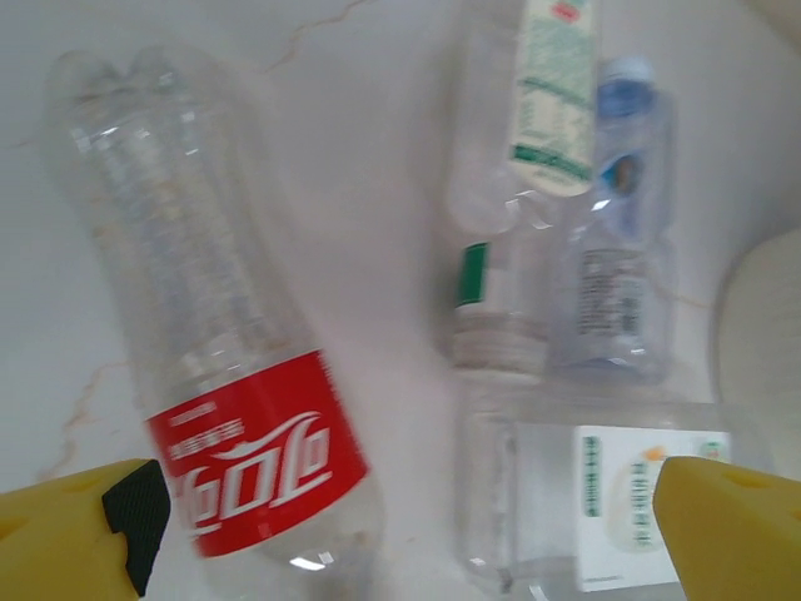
[request] Which direction, right or left, is a sideways-moving arm going if it passes over the green-and-white-label bottle at pixel x=551, y=102 before the red-label bottle at pixel x=239, y=415?
a. left
b. right
[reply] a
[request] To make 'the green-and-white-label bottle at pixel x=551, y=102 is ___ the camera than the red-label bottle at pixel x=239, y=415' false, which would you put in the blank, farther from or closer to?
a. farther from
b. closer to
[reply] b
[request] Counting everything to the gripper's left as seen by the camera, is the green-and-white-label bottle at pixel x=551, y=102 one of the things counted?
a. no
b. yes
[reply] a
[request] Poking the red-label bottle at pixel x=239, y=415 so it drifts toward the white-label bottle at pixel x=601, y=502: right or left side, as the camera sees it?
a. left
b. right
[reply] a
[request] Measuring in pixels up from the bottom edge of the photo, is the green-and-white-label bottle at pixel x=551, y=102 at a lesser height than the white-label bottle at pixel x=601, y=502?
a. yes
b. no
[reply] b
[request] Does reaching the red-label bottle at pixel x=239, y=415 with the camera take a longer move than reaching the green-and-white-label bottle at pixel x=551, y=102?
a. yes
b. no
[reply] b
